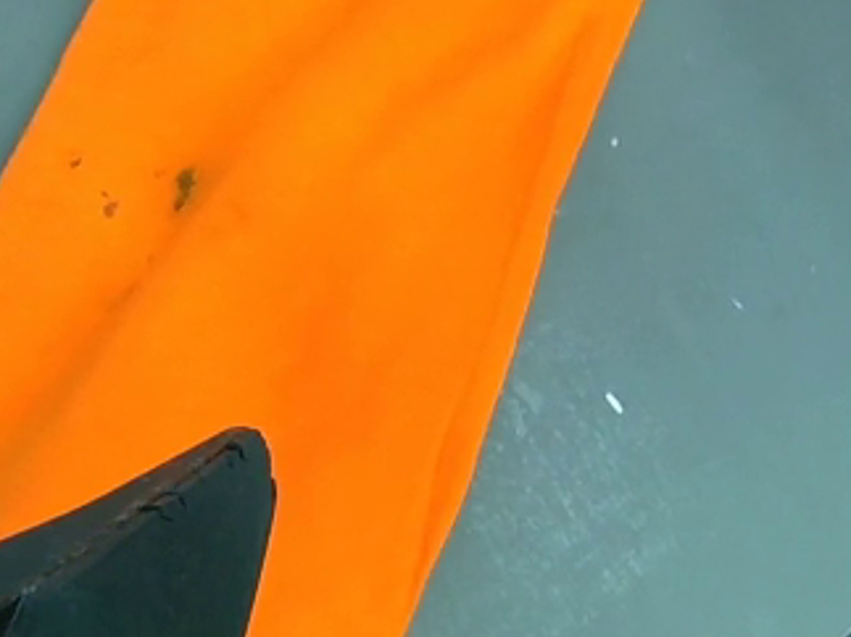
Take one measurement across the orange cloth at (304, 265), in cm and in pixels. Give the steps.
Actual size: about 14.8 cm
Edges: (7, 170), (517, 333)
Apparent size = sqrt((517 - 7)^2 + (333 - 170)^2) = 535 px
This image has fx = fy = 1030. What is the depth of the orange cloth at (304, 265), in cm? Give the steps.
Distance = focal length * actual size / apparent size = 1030 * 14.8 / 535 = 28.5 cm
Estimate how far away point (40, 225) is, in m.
0.270
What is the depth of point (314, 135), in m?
0.300
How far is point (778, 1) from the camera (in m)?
0.397
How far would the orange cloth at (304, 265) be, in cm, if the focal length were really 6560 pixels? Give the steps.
Distance = focal length * actual size / apparent size = 6560 * 14.8 / 535 = 181.5 cm
